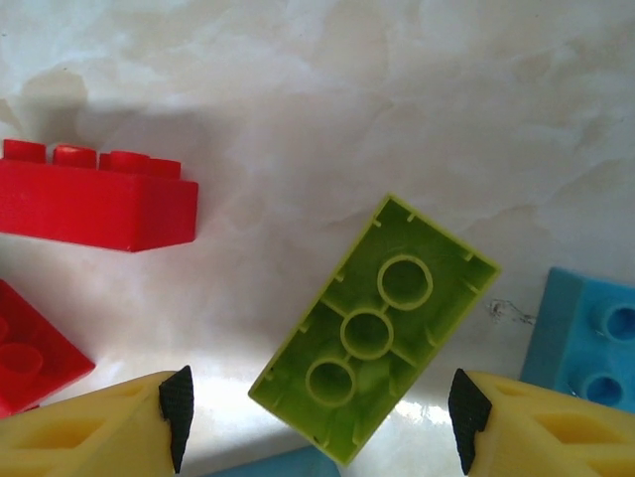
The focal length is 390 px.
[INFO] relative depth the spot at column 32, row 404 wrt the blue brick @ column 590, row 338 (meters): 0.024
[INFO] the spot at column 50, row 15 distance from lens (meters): 0.126
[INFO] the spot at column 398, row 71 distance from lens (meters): 0.110
